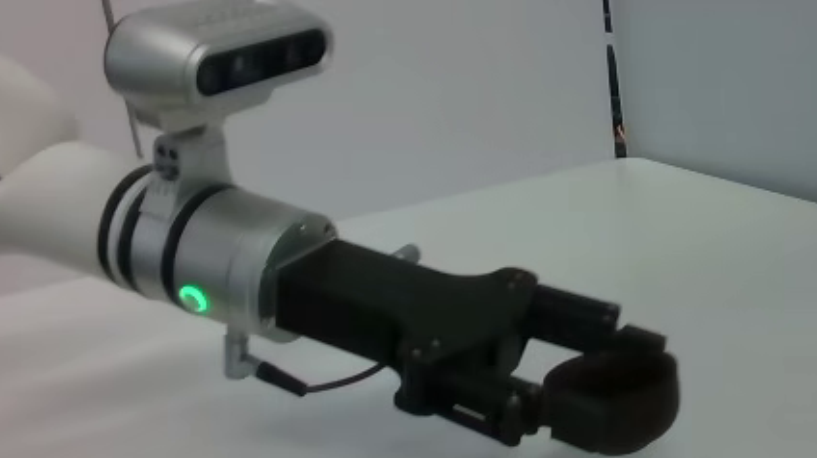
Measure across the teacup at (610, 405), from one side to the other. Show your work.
Real span ≈ 4.0 cm
Edges: (607, 352), (614, 454)
Span in pixels = √((614 - 607)² + (454 - 352)²) = 102 px
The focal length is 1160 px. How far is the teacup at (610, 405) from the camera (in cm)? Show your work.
Distance = focal length · real span / span in pixels = 1160 · 4.0 / 102 = 45.5 cm
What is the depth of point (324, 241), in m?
0.486
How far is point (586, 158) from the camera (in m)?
1.038
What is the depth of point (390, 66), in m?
0.928
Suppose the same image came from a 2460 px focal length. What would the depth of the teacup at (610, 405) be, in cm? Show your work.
Distance = focal length · real span / span in pixels = 2460 · 4.0 / 102 = 96.5 cm
